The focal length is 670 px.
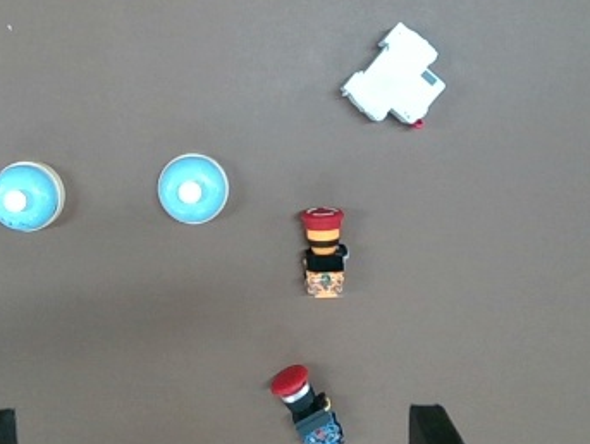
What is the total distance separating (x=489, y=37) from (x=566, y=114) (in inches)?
3.96

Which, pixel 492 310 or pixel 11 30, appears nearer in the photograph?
pixel 11 30

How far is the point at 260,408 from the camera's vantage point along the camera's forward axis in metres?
0.649

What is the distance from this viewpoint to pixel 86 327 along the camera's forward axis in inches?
24.74

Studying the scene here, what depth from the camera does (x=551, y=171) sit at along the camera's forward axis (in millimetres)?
622

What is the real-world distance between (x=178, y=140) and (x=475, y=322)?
0.326 metres

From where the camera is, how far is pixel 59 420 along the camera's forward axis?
0.642 meters

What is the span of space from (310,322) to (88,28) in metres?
0.340

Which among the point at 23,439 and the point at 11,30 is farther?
the point at 23,439

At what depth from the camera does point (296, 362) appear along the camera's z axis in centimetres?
64.2

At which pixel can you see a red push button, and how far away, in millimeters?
[305, 408], 628 millimeters

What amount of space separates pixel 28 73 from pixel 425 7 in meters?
0.365

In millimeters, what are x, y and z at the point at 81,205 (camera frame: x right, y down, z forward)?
(-198, -15, 609)

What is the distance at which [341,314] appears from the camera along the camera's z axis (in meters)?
0.636

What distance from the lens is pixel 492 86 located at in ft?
1.991

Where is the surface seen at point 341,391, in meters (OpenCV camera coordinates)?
(0.043, 0.160, 0.649)

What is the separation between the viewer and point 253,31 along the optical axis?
1.934 ft
